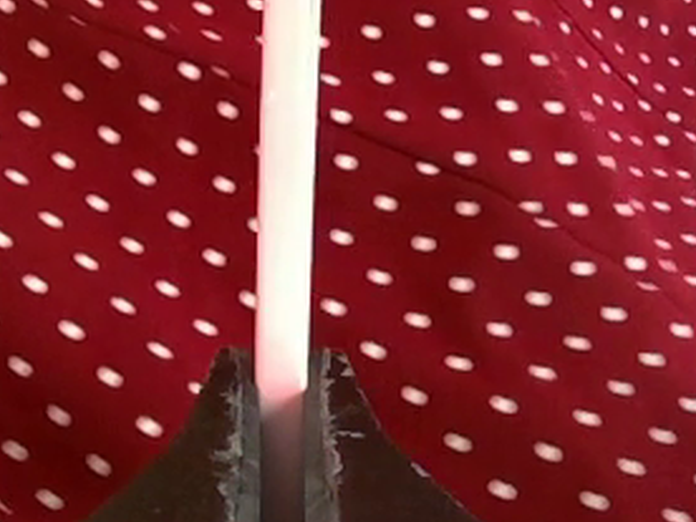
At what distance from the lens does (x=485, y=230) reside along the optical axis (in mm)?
259

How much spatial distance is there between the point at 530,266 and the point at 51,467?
12.8cm

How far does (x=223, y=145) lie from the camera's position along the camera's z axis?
251 millimetres

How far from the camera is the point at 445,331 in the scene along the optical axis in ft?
0.821

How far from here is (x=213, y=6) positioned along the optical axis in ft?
0.859

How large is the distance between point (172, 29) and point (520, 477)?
14.3 centimetres

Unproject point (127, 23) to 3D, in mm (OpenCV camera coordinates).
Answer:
(-57, -61, 251)

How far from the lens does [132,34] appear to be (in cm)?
25.0

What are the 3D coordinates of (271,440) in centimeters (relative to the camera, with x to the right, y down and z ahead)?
(-0.9, 2.0, 10.8)

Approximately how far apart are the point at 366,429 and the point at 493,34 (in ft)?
0.612

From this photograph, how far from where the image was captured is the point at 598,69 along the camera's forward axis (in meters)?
0.309

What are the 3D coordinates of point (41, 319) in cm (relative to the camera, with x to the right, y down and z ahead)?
(-7.0, 1.3, 22.0)

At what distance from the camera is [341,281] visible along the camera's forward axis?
0.250 m

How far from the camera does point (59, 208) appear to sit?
23.3 centimetres

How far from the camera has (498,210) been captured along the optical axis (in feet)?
0.854

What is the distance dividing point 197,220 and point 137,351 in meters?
0.038
